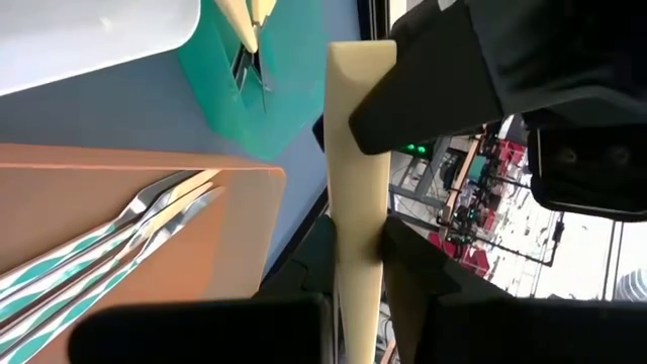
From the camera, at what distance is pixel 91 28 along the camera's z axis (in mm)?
198

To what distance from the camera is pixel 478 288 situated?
6.2 centimetres

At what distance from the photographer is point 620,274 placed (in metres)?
3.299

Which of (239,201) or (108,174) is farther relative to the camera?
(239,201)

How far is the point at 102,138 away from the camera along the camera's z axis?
9.16 inches

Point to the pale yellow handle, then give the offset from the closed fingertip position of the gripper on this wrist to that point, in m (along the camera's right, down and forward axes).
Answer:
(356, 202), offset (0.000, -0.012, -0.013)

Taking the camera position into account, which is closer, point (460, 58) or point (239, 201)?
point (460, 58)

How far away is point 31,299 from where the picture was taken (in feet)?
0.716

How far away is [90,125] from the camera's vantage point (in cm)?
22.4

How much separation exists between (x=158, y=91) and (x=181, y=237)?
144 millimetres

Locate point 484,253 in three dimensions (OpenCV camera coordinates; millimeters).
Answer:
(1933, 863, 3890)

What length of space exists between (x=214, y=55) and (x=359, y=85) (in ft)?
0.594

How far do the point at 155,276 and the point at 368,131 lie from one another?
0.303 m

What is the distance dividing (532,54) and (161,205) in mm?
289

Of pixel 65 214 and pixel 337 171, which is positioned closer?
pixel 337 171

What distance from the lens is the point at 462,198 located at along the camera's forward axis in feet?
11.111

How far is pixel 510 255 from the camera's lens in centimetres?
378.5

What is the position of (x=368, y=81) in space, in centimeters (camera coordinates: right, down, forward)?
(1.2, -2.5, 8.3)
